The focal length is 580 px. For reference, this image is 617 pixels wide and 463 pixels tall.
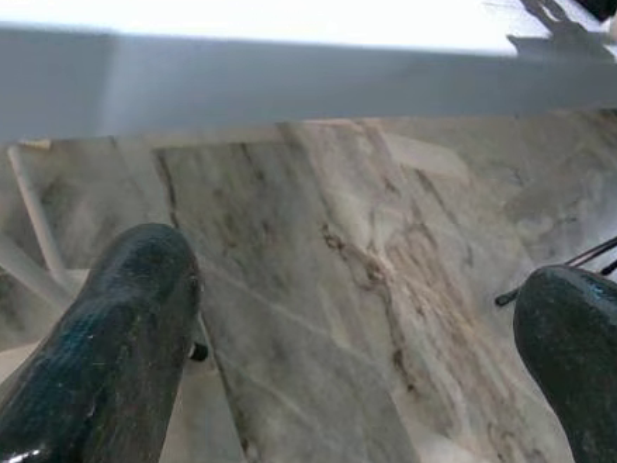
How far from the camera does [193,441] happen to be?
2.733 feet

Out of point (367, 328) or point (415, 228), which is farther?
point (415, 228)

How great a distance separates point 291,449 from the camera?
890mm

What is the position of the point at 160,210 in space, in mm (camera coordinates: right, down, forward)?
(-258, -36, 1009)

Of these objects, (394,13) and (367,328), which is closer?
(394,13)

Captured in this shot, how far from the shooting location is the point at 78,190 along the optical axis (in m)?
0.958

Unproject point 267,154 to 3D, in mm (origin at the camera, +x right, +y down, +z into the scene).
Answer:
(-85, -161, 1210)

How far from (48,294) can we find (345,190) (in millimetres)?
726

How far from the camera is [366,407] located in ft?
3.257

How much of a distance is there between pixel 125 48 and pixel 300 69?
0.057m

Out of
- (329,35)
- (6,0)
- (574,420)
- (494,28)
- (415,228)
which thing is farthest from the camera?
(415,228)

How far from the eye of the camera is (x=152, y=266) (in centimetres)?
8.6

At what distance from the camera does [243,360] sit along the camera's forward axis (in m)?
0.931

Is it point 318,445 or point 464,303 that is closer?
point 318,445

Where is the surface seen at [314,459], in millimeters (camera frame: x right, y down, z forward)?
(9, 363, 899)

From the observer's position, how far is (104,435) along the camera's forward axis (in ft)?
0.201

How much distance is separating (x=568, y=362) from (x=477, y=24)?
0.176 metres

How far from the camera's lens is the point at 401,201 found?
1.335m

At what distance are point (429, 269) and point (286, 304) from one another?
39.0 centimetres

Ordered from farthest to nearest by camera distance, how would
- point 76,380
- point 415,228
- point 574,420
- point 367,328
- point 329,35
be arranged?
1. point 415,228
2. point 367,328
3. point 329,35
4. point 574,420
5. point 76,380

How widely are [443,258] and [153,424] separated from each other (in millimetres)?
1269

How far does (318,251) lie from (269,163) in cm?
21.6

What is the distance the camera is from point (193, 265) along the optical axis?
10.0 centimetres
